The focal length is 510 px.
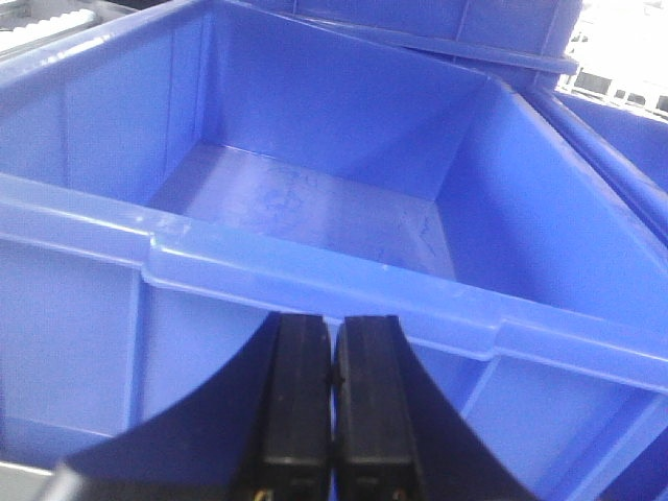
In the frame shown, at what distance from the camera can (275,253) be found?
0.183 m

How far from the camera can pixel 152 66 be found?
1.384 ft

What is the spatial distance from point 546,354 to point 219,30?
19.69 inches

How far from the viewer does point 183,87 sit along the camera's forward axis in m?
0.521

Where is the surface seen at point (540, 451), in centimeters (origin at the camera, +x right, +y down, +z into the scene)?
(9.7, 9.9, 23.0)

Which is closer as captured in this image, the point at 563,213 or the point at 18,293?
the point at 18,293

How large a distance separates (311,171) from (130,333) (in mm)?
456

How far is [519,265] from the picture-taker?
396mm

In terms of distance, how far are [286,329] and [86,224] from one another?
0.095 meters

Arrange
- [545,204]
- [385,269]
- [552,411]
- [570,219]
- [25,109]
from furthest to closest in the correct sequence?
[545,204] → [570,219] → [25,109] → [552,411] → [385,269]

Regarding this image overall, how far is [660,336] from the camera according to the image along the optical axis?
0.633 feet

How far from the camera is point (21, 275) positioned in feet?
0.626

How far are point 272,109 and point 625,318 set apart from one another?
0.444 m

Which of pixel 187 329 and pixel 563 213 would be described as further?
pixel 563 213

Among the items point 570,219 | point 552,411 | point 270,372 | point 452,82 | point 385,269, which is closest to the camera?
point 270,372

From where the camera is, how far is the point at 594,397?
20.7 cm

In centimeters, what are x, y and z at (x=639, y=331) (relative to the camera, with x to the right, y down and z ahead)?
(11.9, 3.9, 19.4)

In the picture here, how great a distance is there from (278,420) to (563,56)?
641mm

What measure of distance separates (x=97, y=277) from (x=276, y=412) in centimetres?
12.7

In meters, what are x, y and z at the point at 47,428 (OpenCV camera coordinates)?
(-0.128, 0.094, 0.243)

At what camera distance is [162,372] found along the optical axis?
215 mm

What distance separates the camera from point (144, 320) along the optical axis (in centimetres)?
19.8

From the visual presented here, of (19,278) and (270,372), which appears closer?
(270,372)
